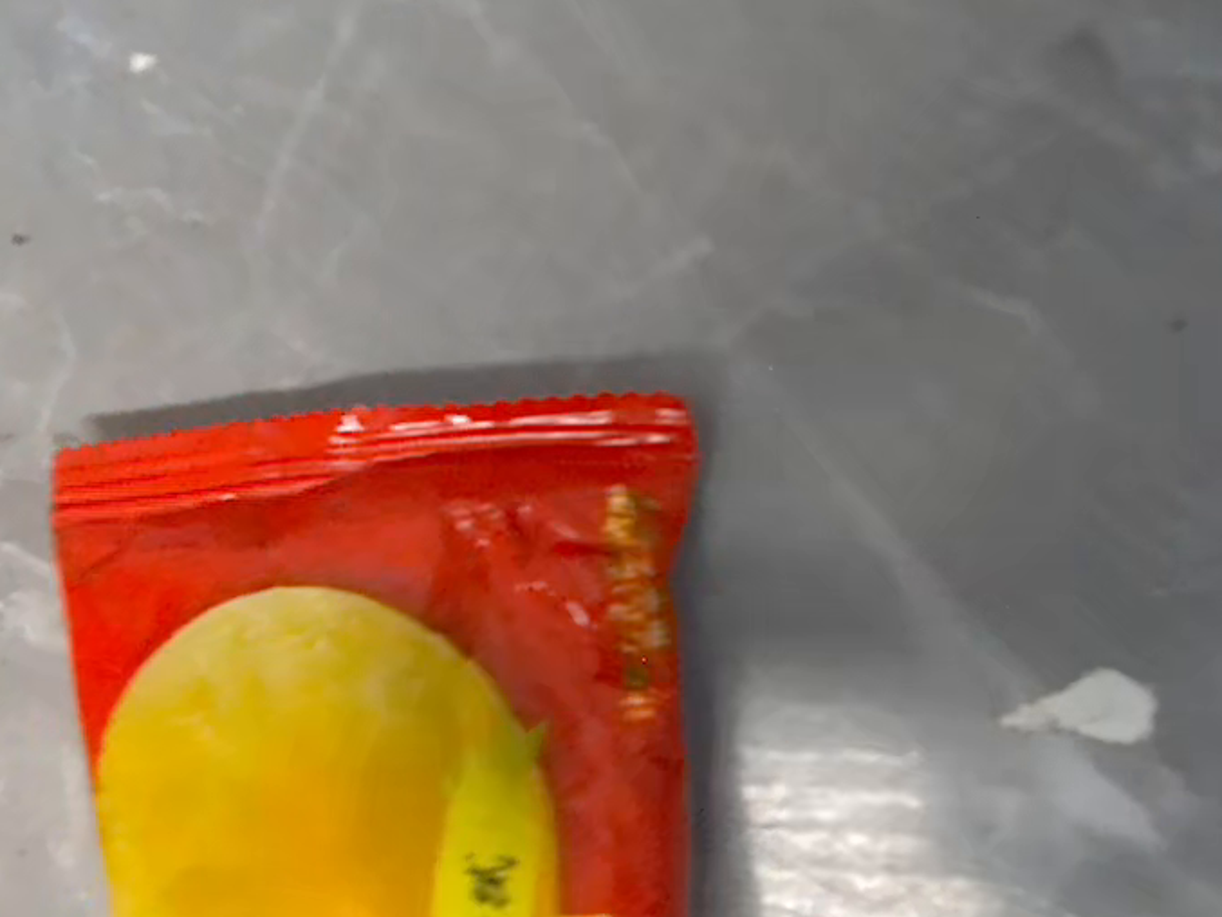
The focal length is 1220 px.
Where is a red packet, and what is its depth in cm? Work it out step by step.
Pixel: (367, 600)
Opposite edges: (111, 878), (683, 877)
Span in the image = sqrt((683 - 111)^2 + (878 - 877)^2) = 572 px
Actual span: about 6.7 cm
Distance = focal length * actual span / span in the image = 1220 * 6.7 / 572 = 14.3 cm
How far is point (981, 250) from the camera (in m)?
0.115
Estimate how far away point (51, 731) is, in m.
0.180
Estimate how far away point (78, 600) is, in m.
0.153
